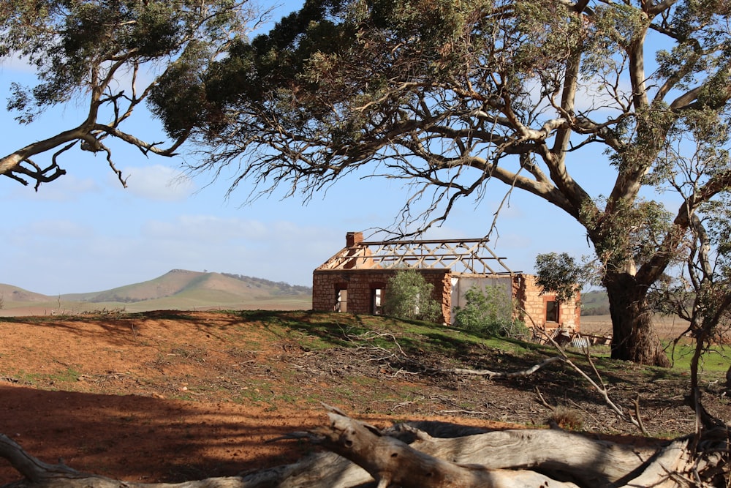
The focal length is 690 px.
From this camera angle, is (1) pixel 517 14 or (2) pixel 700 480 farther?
(1) pixel 517 14

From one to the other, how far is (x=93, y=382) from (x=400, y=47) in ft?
30.6

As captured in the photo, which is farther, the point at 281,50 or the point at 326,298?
the point at 326,298

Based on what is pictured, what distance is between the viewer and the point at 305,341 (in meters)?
15.5

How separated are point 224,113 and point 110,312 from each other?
19.8 ft

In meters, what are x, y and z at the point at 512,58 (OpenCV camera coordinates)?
(3.17, -4.00, 14.89)

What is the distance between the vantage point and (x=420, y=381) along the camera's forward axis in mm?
13781

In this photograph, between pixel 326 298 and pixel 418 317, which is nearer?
pixel 418 317

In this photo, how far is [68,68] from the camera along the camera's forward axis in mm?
19328

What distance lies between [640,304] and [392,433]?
12.7 m

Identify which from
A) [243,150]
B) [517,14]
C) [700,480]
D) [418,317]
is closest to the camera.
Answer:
[700,480]

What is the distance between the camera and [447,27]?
46.1ft

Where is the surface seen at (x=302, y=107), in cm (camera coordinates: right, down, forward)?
(-152, -326, 1653)

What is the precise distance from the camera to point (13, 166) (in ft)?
59.0

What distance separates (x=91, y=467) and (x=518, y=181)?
13.1 m

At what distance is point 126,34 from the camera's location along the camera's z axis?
19.1m

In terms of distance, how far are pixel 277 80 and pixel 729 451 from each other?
13.5 m

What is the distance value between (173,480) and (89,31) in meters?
16.0

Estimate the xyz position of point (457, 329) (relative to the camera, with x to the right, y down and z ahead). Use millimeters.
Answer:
(2572, 2379, 19156)

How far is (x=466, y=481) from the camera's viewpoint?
16.5 feet

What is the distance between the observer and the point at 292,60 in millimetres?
16172

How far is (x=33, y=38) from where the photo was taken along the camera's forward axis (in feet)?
62.0

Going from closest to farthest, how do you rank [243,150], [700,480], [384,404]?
[700,480]
[384,404]
[243,150]
